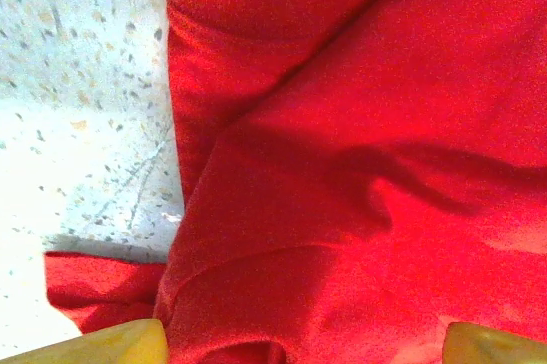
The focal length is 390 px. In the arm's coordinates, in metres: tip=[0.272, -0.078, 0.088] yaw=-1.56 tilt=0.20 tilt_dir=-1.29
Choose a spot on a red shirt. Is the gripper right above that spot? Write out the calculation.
Red shirt: pixel (378, 211)
Going straight down, the gripper lands at: (287, 278)
Error right in the image ≈ 0.038 m
Error up in the image ≈ 0.006 m
Image right, in the arm's axes = (cos(yaw), sin(yaw)) = (cos(-1.56), sin(-1.56)) = (0.011, -1.000)
Image up, in the arm's axes = (-sin(yaw), cos(yaw)) = (1.000, 0.011)
Move = error right × image right + error up × image up = 0.038 × (0.011, -1.000) + 0.006 × (1.000, 0.011) = (0.006, -0.038) m
Target = tip + move = (0.272, -0.078) + (0.006, -0.038) = (0.278, -0.116) m
Length of the move = √(0.006² + (-0.038)²) = 0.038 m
Lined up (within 0.02 m)? 0.038 ≥ 0.02, so no
